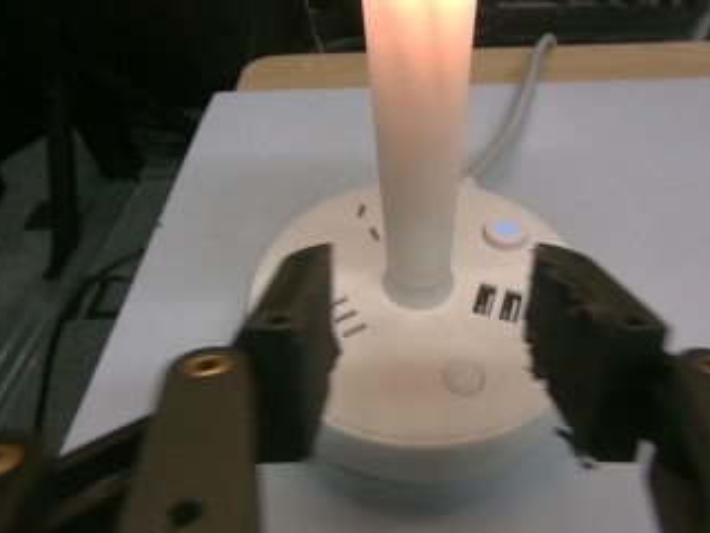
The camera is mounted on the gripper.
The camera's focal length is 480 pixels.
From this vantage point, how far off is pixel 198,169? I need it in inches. 10.7 in.
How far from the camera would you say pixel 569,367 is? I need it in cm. 8.3 cm.
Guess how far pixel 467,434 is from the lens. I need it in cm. 13.0 cm.
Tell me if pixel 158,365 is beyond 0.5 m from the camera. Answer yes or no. No.
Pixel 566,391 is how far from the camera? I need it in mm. 84 mm.
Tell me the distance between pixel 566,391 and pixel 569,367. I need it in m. 0.005 m.
